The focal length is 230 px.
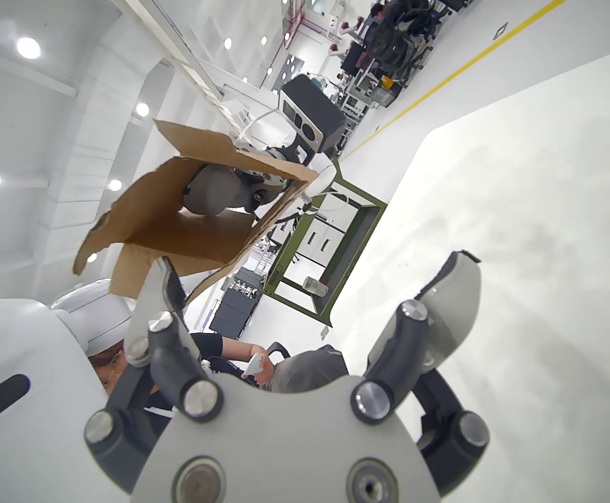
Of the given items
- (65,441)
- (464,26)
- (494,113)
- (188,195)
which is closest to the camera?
(188,195)

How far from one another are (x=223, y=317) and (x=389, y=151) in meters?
4.261

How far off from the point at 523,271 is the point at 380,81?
4.674m

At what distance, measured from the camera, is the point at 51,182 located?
3.103 m

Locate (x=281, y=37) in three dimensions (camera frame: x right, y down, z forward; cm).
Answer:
(-34.1, -569.3, 604.9)

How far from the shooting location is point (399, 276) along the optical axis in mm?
451

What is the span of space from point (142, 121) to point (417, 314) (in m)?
5.212

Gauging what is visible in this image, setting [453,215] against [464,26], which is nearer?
[453,215]

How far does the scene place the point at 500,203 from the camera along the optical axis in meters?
0.292

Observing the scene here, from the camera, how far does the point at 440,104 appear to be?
6.965 ft

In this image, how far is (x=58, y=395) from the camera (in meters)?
0.239

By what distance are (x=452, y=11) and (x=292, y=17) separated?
501.0 cm

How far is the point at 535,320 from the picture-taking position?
198 mm

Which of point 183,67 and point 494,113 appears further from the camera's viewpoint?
point 183,67

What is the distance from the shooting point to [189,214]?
204 mm

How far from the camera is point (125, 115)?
3.587 metres

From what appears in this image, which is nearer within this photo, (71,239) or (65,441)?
(65,441)

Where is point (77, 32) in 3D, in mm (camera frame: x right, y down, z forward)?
(-2772, -2703, 2570)

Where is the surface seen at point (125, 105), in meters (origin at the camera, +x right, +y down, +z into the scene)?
(-2.705, -2.205, 3.513)

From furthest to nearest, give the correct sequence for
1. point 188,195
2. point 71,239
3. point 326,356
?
point 71,239 → point 326,356 → point 188,195

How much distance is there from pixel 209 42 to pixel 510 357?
5894 mm

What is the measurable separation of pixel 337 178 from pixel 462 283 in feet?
3.241

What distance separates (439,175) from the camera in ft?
1.519
